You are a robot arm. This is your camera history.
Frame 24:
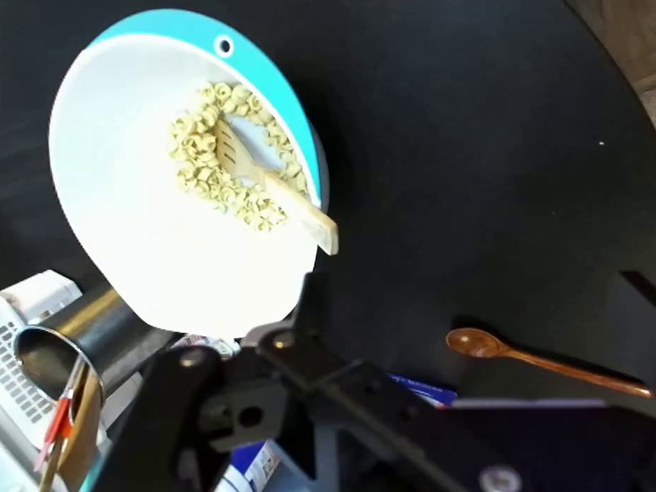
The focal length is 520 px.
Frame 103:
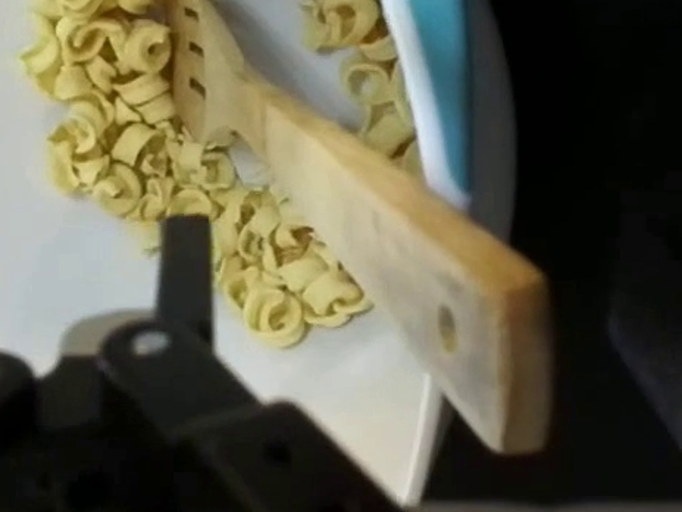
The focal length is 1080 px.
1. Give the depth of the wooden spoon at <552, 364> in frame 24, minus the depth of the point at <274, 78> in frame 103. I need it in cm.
16.8 cm
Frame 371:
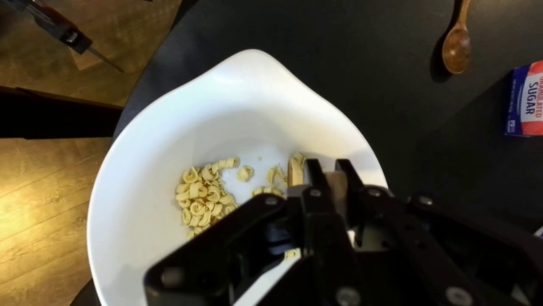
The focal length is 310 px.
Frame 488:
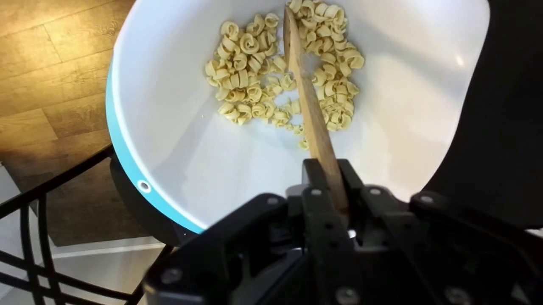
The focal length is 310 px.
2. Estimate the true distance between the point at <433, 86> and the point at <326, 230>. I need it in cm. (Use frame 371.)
Roughly 42.2 cm
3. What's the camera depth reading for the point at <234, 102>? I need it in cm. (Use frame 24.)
Roughly 57.3 cm
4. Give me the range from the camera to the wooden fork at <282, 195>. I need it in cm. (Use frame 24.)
Roughly 46.4 cm
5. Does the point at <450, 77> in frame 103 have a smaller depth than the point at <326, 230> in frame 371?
No
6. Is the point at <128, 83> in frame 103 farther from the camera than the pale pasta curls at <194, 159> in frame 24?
No
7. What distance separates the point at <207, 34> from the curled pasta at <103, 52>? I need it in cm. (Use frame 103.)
Roughly 8.0 cm
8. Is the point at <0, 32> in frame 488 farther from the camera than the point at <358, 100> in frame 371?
Yes
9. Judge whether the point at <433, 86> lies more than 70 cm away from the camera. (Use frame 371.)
No
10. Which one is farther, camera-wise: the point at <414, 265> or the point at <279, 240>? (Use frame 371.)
The point at <279, 240>
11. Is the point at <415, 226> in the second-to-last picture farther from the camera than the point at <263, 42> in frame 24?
No
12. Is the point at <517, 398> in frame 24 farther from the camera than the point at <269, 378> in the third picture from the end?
Yes
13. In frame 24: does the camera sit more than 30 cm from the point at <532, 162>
Yes
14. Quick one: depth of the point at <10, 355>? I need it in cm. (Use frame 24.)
Roughly 90.7 cm
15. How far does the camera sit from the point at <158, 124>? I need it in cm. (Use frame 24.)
Roughly 58.3 cm
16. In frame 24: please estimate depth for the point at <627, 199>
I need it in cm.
Roughly 46.7 cm
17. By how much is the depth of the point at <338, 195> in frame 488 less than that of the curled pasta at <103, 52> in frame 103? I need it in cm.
26.3 cm
